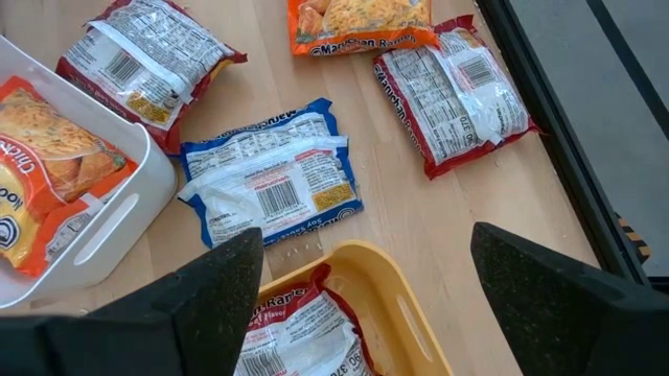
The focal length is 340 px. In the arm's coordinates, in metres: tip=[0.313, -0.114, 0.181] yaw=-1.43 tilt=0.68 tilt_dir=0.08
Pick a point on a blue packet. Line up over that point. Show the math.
Blue packet: at (273, 183)
Where the gripper would land: (335, 277)
Gap right in the image ~ -0.051 m
Gap up in the image ~ 0.072 m
Image right, in the arm's axes = (cos(yaw), sin(yaw)) = (cos(-1.43), sin(-1.43)) = (0.140, -0.990)
Image up, in the arm's axes = (-sin(yaw), cos(yaw)) = (0.990, 0.140)
Move = gap right * image right + gap up * image up = -0.051 * (0.140, -0.990) + 0.072 * (0.990, 0.140) = (0.064, 0.061) m
Goal = tip + move = (0.313, -0.114) + (0.064, 0.061) = (0.377, -0.053) m
Length of the move = sqrt(0.064**2 + 0.061**2) = 0.088 m
Lined up before the move (within 0.02 m)? 0.088 >= 0.02, so no
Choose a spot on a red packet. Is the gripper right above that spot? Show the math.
Red packet: at (298, 339)
Where the gripper would land: (335, 277)
Gap right in the image ~ -0.027 m
Gap up in the image ~ -0.044 m
Image right, in the arm's axes = (cos(yaw), sin(yaw)) = (cos(-1.43), sin(-1.43)) = (0.140, -0.990)
Image up, in the arm's axes = (-sin(yaw), cos(yaw)) = (0.990, 0.140)
Move = gap right * image right + gap up * image up = -0.027 * (0.140, -0.990) + (-0.044) * (0.990, 0.140) = (-0.047, 0.021) m
Goal = tip + move = (0.313, -0.114) + (-0.047, 0.021) = (0.266, -0.093) m
Length of the move = sqrt((-0.047)**2 + 0.021**2) = 0.051 m
Lined up (within 0.02 m)? 0.051 >= 0.02, so no
